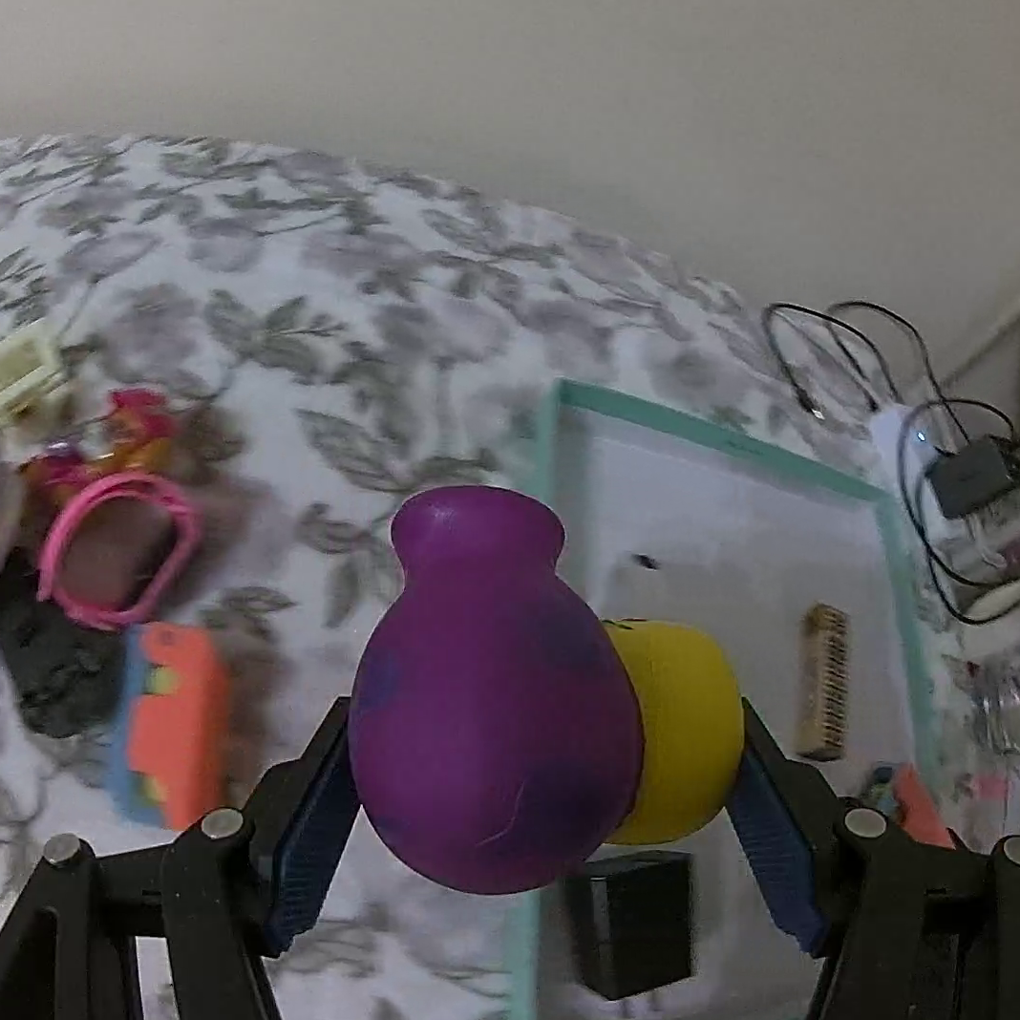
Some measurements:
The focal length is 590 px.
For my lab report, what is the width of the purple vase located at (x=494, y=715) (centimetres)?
Something like 4.4 centimetres.

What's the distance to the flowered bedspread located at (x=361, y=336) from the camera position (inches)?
Approximately 10.7 inches.

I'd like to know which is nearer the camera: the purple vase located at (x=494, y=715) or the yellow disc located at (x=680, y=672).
It looks like the purple vase is nearer.

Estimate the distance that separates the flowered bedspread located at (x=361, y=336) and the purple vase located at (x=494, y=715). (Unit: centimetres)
Around 25.0 centimetres, point to point.

